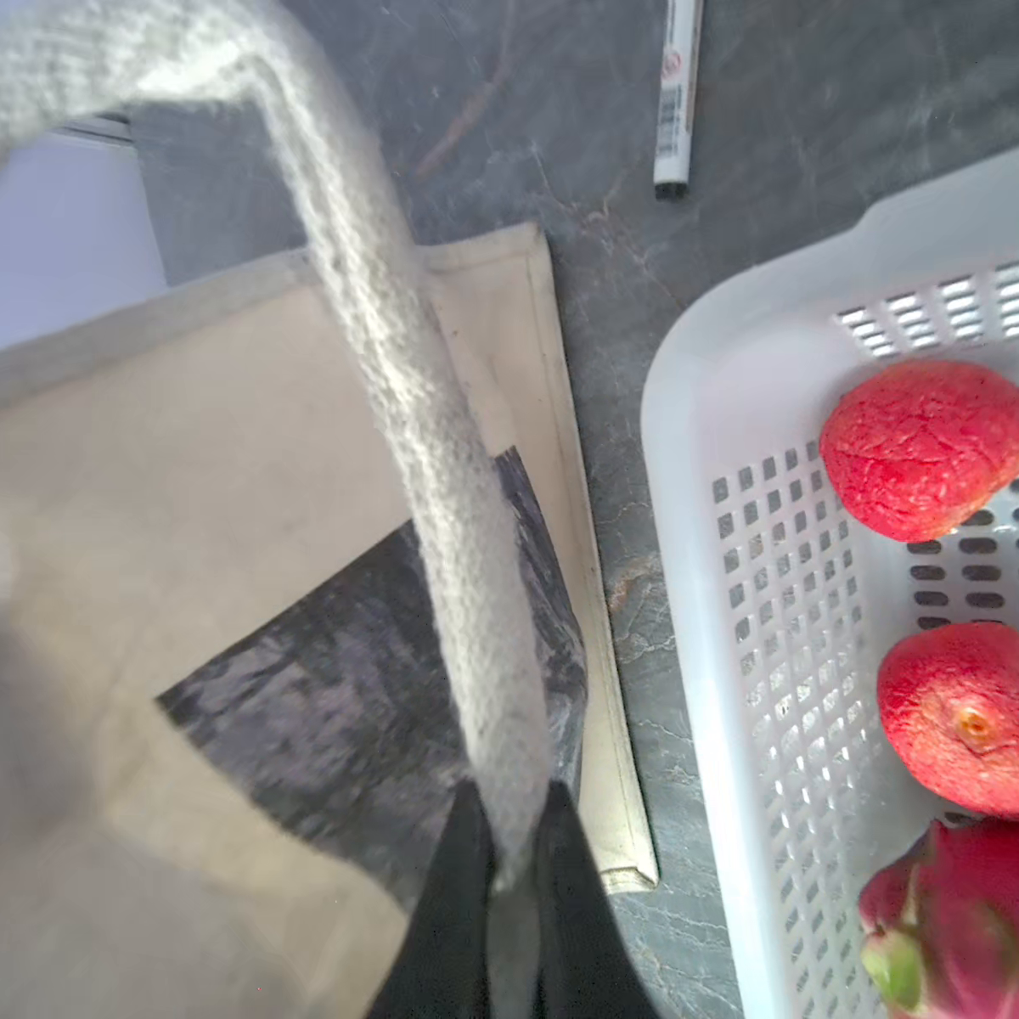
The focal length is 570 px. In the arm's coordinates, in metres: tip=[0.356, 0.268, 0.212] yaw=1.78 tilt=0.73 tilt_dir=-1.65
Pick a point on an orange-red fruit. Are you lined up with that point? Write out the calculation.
Orange-red fruit: pixel (994, 730)
Going straight down, the gripper lands at: (728, 593)
Offset right in the picture ≈ 0.068 m
Offset up in the picture ≈ -0.037 m
Picture right, in the arm's axes = (cos(yaw), sin(yaw)) = (cos(1.78), sin(1.78)) = (-0.208, 0.978)
Picture up, in the arm's axes = (-sin(yaw), cos(yaw)) = (-0.978, -0.208)
Move = offset right × picture right + offset up × picture up = 0.068 × (-0.208, 0.978) + (-0.037) × (-0.978, -0.208) = (0.022, 0.074) m
Goal = tip + move = (0.356, 0.268) + (0.022, 0.074) = (0.378, 0.342) m
Length of the move = √(0.022² + 0.074²) = 0.077 m
Lined up (within 0.02 m)? 0.077 ≥ 0.02, so no
